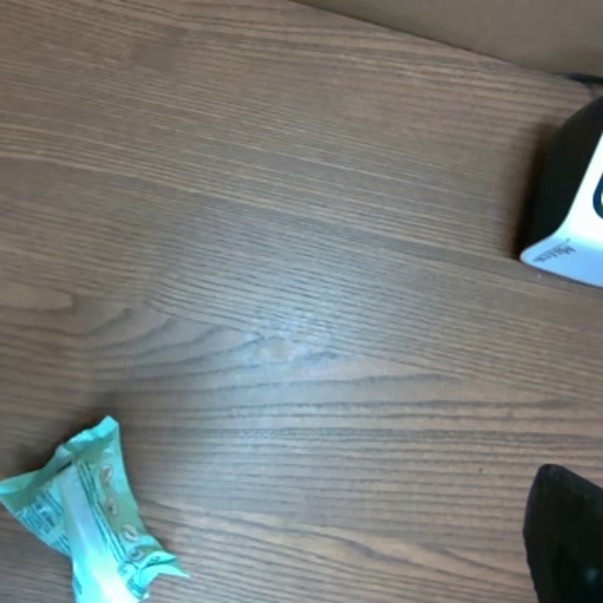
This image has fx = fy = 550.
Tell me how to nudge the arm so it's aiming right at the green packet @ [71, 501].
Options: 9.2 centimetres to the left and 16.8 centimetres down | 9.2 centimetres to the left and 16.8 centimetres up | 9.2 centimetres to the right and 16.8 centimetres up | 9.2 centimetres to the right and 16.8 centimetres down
9.2 centimetres to the left and 16.8 centimetres down
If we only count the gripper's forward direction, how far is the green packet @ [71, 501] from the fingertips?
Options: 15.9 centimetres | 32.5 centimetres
15.9 centimetres
